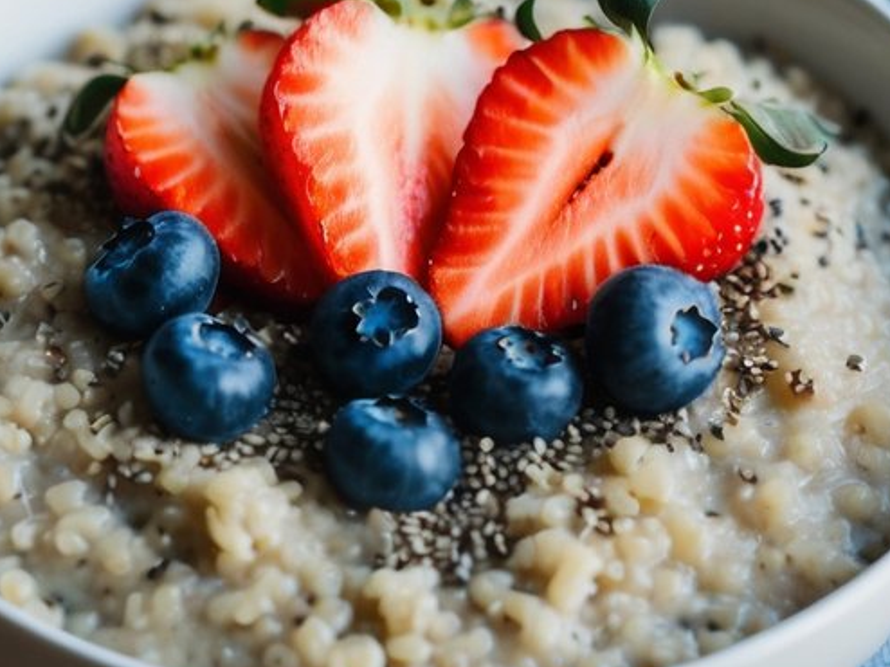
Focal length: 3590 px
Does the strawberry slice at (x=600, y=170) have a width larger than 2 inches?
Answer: nope
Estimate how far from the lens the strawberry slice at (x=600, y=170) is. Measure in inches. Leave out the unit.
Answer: 17.0
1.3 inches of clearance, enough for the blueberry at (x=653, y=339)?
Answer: yep
